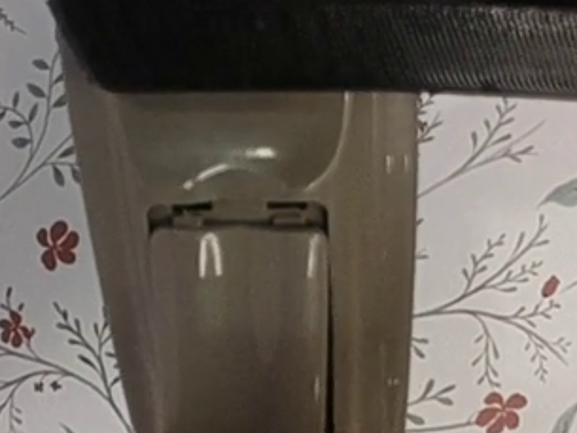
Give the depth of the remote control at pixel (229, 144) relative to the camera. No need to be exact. 8 cm
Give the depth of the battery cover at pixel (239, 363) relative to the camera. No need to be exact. 9 cm
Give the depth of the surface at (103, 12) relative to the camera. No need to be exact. 7 cm
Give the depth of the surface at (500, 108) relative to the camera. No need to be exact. 22 cm
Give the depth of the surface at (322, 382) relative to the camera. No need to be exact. 9 cm
